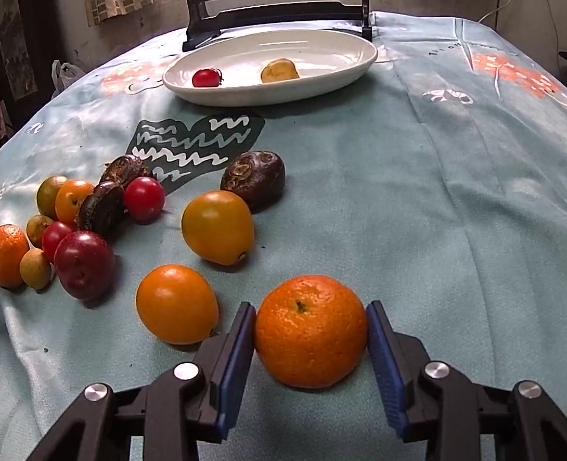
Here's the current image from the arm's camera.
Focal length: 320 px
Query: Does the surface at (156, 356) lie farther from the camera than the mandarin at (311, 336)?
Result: yep
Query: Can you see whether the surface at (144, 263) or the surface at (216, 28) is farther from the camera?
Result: the surface at (216, 28)
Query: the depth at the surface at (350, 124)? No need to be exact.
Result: approximately 10 inches
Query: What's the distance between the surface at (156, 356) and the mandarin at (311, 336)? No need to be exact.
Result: approximately 3 inches
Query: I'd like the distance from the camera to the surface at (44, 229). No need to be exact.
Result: approximately 8 inches
